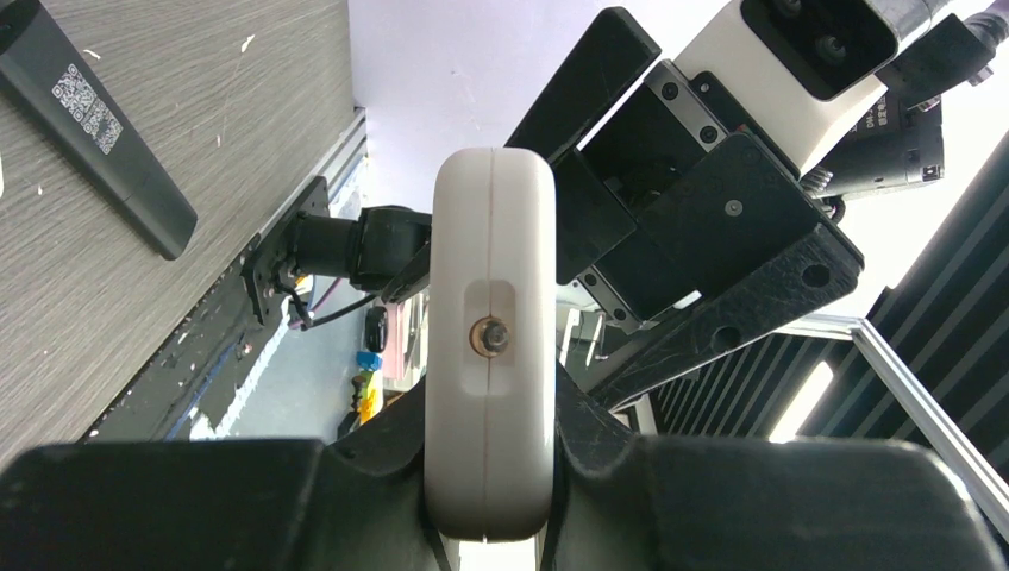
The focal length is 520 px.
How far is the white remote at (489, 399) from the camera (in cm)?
7.7
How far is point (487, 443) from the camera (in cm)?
7.3
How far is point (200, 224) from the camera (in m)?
0.368
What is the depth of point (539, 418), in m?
0.074
